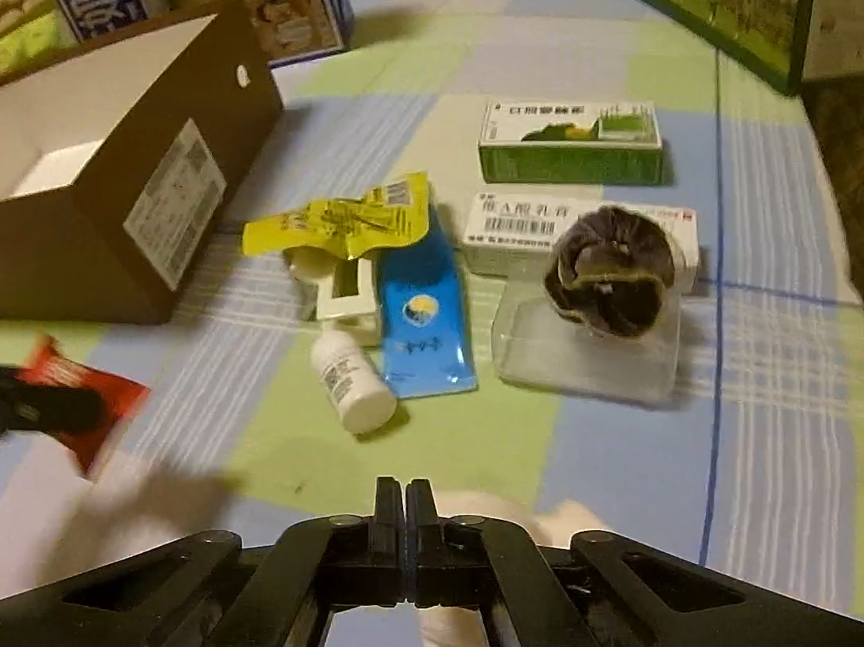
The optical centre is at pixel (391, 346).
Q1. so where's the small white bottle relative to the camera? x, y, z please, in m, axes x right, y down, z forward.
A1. (-0.017, 0.024, 0.267)

